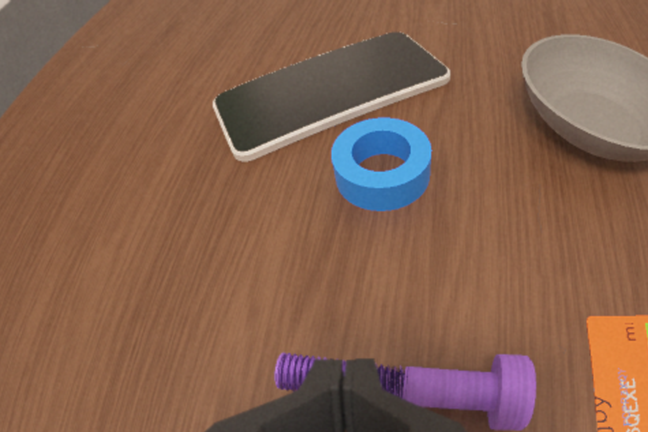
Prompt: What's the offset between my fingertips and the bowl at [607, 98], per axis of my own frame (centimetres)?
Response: right 17.5 cm; up 10.1 cm; forward 19.3 cm

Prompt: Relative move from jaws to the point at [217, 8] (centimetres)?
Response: left 16.0 cm; up 21.2 cm; forward 34.4 cm

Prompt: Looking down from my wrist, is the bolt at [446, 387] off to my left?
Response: no

